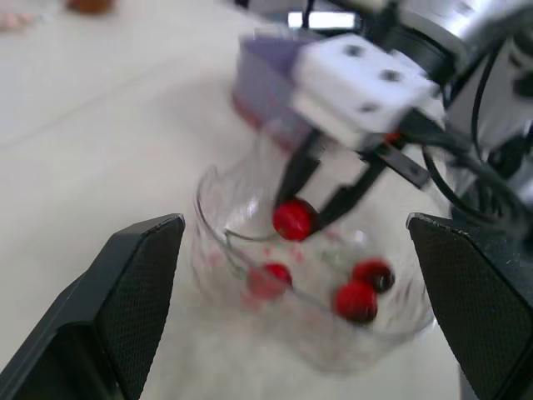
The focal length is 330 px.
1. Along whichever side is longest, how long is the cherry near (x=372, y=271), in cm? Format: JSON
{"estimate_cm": 3.0}
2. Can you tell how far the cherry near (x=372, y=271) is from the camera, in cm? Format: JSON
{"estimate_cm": 24.0}
